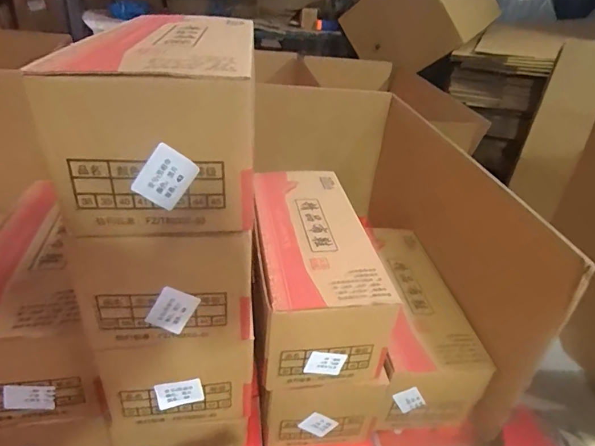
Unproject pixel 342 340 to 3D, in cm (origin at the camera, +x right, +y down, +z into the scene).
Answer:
(4.5, 11.8, 43.4)

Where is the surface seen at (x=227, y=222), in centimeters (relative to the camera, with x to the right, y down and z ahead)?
(-5.0, -0.1, 30.9)

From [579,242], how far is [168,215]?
3.604ft

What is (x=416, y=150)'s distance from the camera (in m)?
0.92

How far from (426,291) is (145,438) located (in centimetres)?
40.7

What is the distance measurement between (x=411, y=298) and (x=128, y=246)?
1.343ft

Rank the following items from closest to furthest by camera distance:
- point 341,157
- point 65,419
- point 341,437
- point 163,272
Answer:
point 163,272
point 65,419
point 341,437
point 341,157

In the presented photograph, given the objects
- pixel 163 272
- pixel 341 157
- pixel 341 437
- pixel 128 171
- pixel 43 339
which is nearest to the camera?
pixel 128 171

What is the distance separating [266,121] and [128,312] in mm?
561

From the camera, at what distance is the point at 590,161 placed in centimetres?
101.3

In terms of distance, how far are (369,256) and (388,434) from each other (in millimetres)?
248

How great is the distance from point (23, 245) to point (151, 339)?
0.21 meters

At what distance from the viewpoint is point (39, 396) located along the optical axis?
0.40 m

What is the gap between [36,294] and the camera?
40.3cm

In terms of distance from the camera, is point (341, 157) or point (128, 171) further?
point (341, 157)

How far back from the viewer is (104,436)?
1.444 ft

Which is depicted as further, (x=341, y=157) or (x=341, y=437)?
(x=341, y=157)

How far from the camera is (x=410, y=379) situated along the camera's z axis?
0.49 m

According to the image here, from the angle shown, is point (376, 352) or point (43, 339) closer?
point (43, 339)

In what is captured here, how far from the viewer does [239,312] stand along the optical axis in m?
0.36

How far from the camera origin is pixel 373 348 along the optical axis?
451 millimetres

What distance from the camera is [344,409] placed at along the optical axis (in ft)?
1.62

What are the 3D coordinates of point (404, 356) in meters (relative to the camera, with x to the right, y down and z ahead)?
(0.125, 0.155, 0.498)
